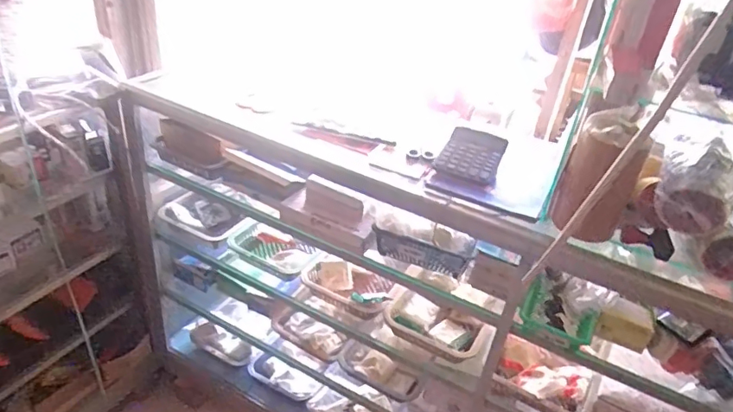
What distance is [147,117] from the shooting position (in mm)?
1346

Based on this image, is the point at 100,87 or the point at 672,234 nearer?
the point at 672,234

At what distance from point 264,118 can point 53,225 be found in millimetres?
778

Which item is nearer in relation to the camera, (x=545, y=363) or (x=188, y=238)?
(x=545, y=363)

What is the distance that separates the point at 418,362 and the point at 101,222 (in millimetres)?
1007

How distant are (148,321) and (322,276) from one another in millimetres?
680

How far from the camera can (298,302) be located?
1.544 metres

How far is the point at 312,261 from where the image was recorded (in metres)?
1.406

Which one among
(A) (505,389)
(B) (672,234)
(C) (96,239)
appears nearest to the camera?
(B) (672,234)

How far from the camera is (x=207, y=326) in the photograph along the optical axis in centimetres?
177.9

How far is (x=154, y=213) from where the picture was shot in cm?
158.2

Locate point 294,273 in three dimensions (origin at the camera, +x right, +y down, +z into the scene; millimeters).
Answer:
(-188, 175, 1387)

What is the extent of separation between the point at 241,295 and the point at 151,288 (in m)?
0.303

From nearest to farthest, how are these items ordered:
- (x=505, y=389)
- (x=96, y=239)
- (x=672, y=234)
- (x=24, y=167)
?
(x=672, y=234) → (x=505, y=389) → (x=24, y=167) → (x=96, y=239)

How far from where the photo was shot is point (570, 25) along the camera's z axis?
2.138 m

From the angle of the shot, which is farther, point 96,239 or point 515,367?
point 96,239

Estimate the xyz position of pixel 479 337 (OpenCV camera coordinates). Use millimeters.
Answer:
(259, 302, 1219)

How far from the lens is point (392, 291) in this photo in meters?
1.335

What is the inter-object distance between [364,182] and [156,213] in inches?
31.44

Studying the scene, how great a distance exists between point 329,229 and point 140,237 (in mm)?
735

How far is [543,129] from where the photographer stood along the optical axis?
8.159ft

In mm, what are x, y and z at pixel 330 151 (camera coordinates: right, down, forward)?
(-76, -115, 1134)

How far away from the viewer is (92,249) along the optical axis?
162.6 centimetres
